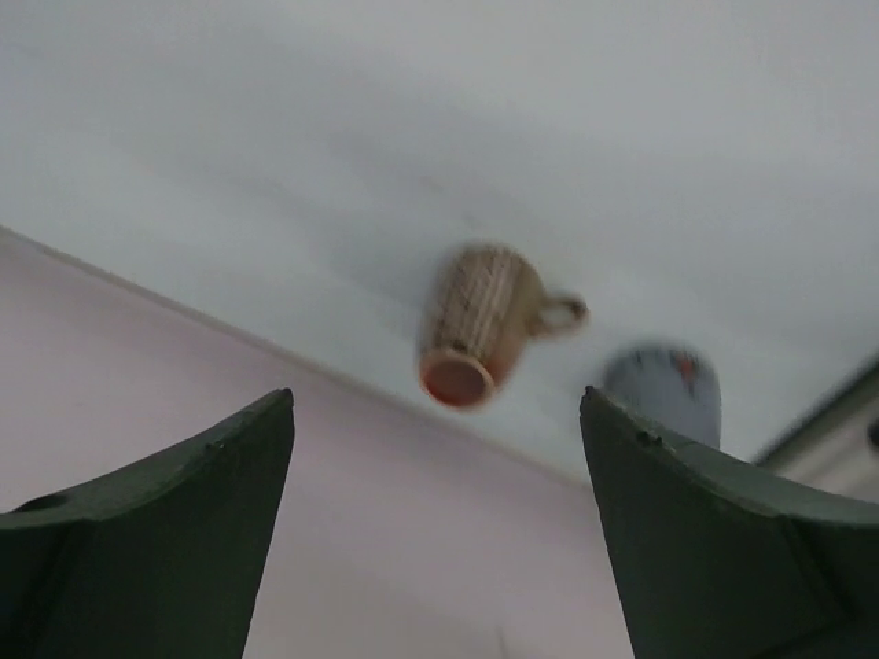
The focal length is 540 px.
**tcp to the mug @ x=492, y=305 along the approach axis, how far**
~11.2 centimeters

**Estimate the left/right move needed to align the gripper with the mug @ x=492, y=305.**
right 2.8 centimeters

